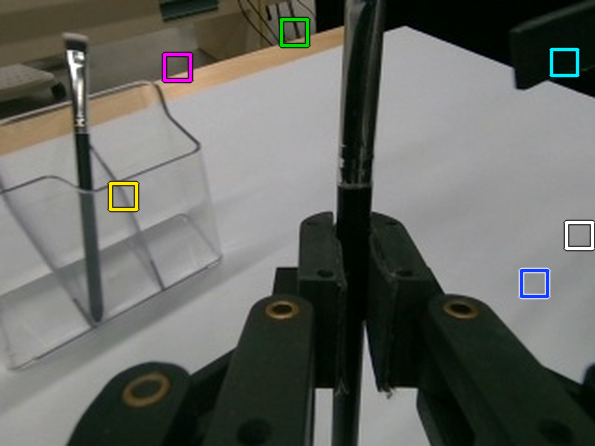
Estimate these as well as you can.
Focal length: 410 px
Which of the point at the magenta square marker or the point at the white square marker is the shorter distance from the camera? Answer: the point at the white square marker
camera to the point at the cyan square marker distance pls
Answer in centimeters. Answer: 15.5 centimeters
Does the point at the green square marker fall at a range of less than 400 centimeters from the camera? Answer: yep
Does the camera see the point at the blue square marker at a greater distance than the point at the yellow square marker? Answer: yep
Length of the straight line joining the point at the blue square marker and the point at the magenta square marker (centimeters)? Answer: 194.9 centimeters
